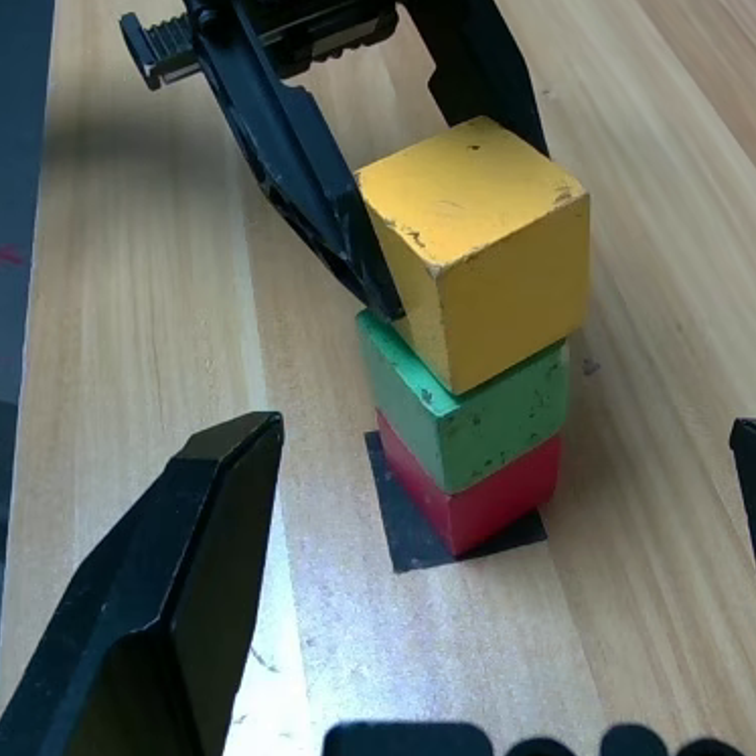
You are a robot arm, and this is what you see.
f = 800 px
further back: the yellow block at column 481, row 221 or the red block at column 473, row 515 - The red block.
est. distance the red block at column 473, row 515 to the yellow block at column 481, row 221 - 3.8 in.
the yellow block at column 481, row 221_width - 1.8 in.
